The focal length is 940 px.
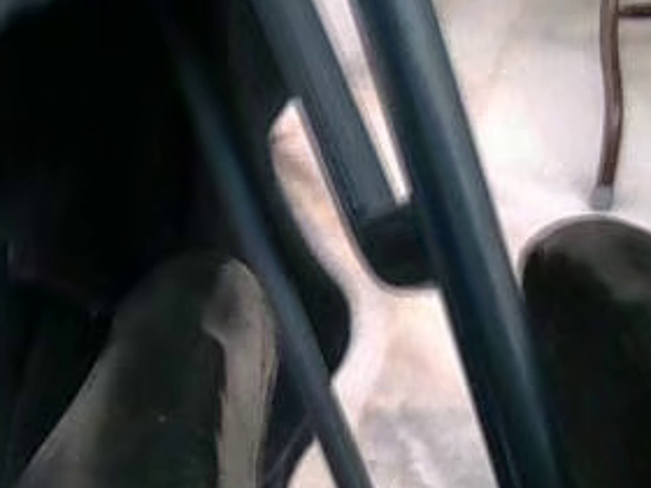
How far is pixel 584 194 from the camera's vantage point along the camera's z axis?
1.129 m

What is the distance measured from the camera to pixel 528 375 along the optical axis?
0.253 feet

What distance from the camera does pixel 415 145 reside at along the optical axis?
80 mm

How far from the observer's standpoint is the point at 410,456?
0.907 m

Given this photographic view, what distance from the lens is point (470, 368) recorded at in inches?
3.16

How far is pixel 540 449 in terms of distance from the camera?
0.077 meters

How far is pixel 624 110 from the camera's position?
1.202 m
